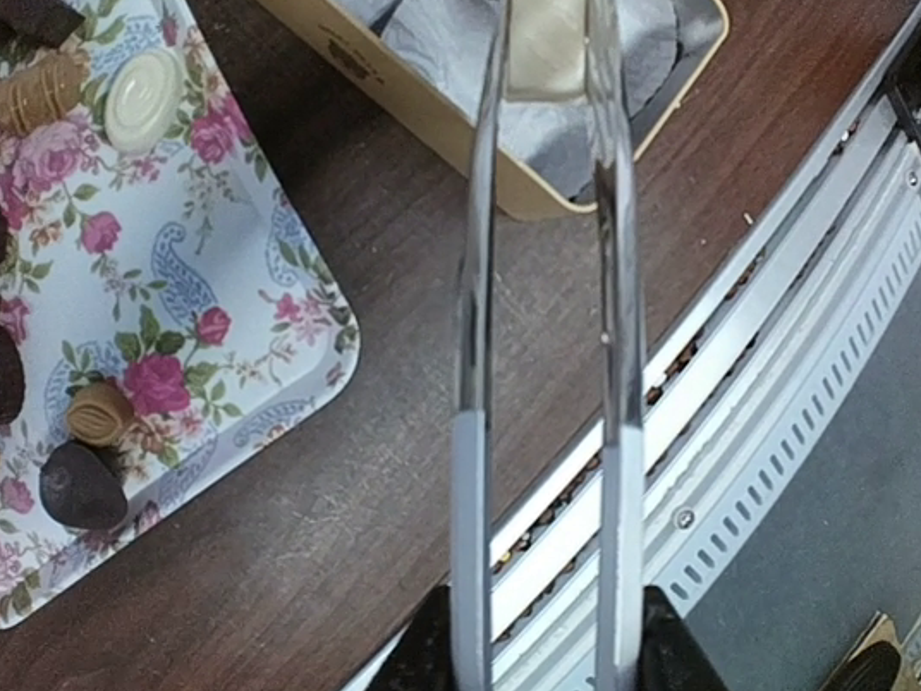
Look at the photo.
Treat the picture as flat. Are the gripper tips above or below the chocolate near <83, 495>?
In the picture, the gripper tips are below the chocolate near <83, 495>.
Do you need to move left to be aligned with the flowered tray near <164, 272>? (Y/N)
Y
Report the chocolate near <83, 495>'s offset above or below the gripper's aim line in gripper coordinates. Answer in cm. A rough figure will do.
The gripper should go 3cm down.
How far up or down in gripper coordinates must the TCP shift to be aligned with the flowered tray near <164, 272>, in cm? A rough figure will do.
Shift 3cm up.
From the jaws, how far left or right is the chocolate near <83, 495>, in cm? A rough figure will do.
For the chocolate near <83, 495>: 15cm to the left.
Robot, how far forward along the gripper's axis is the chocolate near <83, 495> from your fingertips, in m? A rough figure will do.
Around 0.04m to go.
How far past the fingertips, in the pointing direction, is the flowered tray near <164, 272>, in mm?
About 98mm along the axis.
